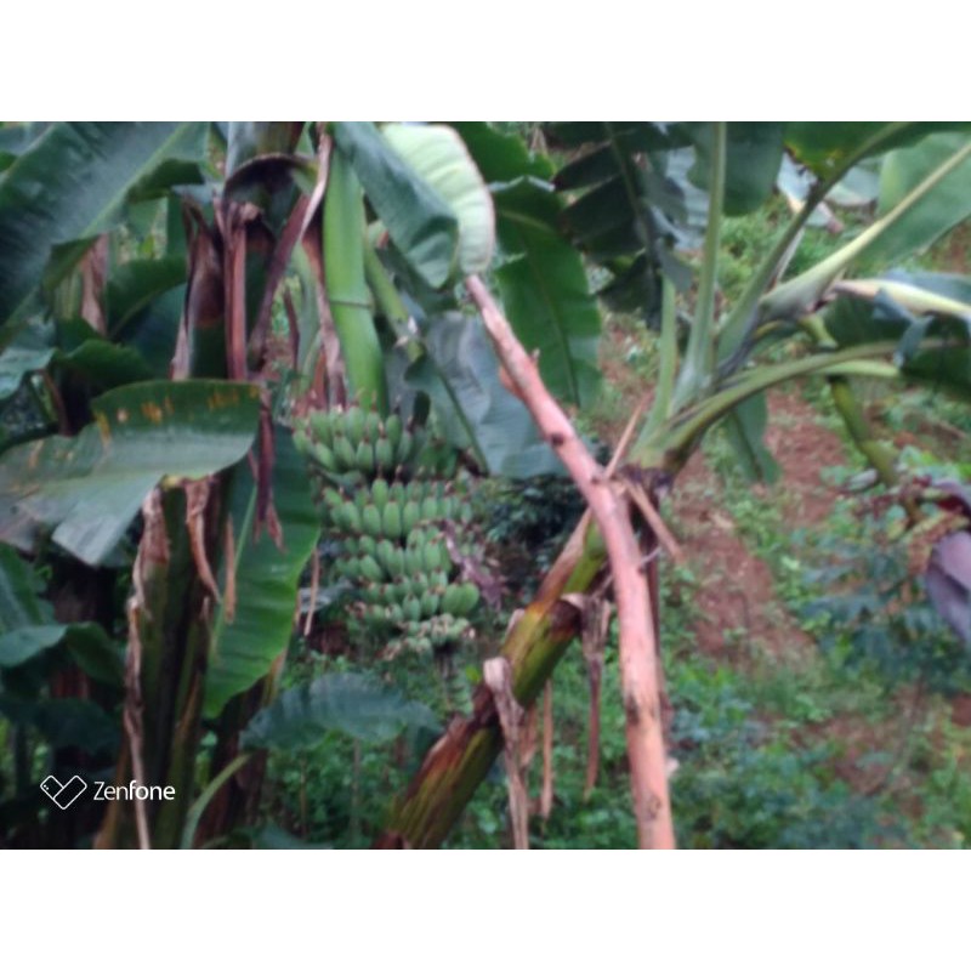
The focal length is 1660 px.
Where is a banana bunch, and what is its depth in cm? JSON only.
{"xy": [396, 524], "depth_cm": 344.2}
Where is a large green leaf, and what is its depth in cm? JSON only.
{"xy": [261, 578], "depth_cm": 397.2}
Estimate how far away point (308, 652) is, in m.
4.533
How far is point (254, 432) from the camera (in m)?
3.479
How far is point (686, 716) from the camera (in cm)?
463.6
